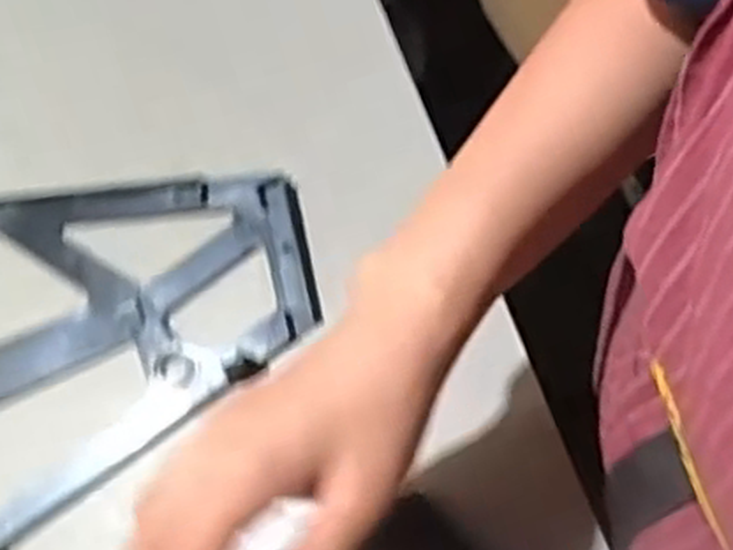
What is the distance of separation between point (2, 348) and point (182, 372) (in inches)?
4.16

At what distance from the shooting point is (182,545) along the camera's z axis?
358 millimetres

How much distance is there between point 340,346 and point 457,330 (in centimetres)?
4.4

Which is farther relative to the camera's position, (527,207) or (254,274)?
(254,274)

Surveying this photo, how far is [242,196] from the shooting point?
0.586 meters

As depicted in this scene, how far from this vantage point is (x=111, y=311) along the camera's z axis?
58.4 centimetres

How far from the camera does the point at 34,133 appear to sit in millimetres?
697

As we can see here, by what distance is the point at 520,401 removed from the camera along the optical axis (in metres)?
0.527

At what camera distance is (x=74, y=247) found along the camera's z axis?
0.605 metres

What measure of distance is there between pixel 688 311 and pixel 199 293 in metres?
0.337

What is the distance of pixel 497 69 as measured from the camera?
128.3cm

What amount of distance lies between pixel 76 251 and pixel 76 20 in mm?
210

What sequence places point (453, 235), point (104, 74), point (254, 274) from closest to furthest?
point (453, 235)
point (254, 274)
point (104, 74)

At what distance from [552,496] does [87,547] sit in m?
0.239

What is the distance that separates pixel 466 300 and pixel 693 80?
136mm

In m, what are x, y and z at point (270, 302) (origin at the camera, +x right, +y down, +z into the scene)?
(-0.052, 0.015, 0.566)

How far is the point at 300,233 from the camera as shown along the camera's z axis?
1.899ft

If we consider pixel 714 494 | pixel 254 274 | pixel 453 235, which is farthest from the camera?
pixel 254 274

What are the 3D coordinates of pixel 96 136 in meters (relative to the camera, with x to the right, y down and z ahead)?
(-0.180, -0.095, 0.705)

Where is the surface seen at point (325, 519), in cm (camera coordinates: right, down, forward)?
(-1.3, 8.6, 35.7)

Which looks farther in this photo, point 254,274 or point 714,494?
point 254,274

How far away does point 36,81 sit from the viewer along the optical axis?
71.8 cm

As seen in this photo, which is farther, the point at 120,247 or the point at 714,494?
the point at 120,247
